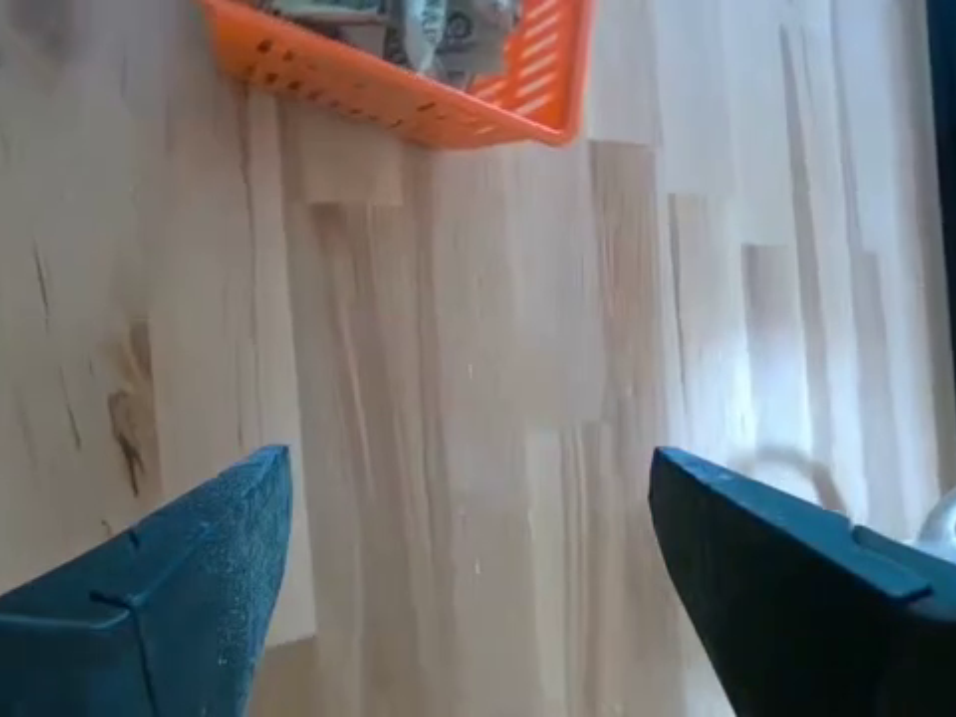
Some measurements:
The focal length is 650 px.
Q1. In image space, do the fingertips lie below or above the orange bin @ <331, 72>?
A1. Below.

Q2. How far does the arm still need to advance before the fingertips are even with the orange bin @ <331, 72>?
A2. 9.8 cm.

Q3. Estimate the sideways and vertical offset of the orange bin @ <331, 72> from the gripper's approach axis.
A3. Left by 3.4 cm / up by 6.7 cm.

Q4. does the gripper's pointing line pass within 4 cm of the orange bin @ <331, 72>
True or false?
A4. False.

